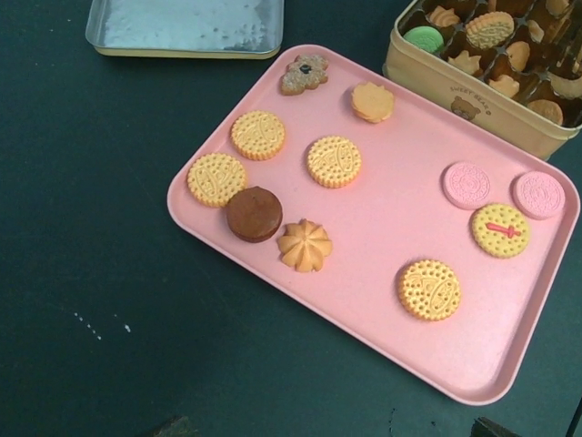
From the viewpoint of someone looking out from the camera, is the pink tray at (394,223) on their right or left? right
If the pink tray at (394,223) rested centered on top of the yellow cookie at (216,177), would it hide the yellow cookie at (216,177) from a camera looking straight down? yes
If I nudge the orange cookie at (372,97) away from the yellow cookie at (216,177), which way does it travel in the photo, right or left? right
Which should a helper touch first if told to work through the objects from right to left in this photo, the orange cookie at (372,97) or the yellow cookie at (216,177)? the orange cookie
Where, right or left, would the pink tray at (394,223) be in a top-bottom flipped copy of the picture? right
